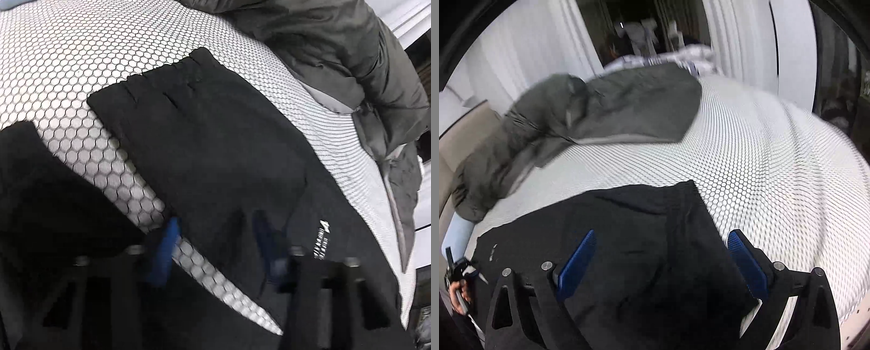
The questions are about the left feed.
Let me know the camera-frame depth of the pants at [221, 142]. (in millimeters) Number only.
173

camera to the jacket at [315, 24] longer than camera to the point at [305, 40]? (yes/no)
No.

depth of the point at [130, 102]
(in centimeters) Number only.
14.1

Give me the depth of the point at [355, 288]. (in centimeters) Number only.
4.7

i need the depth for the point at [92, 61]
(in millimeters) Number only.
142

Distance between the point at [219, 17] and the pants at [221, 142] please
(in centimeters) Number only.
36.1

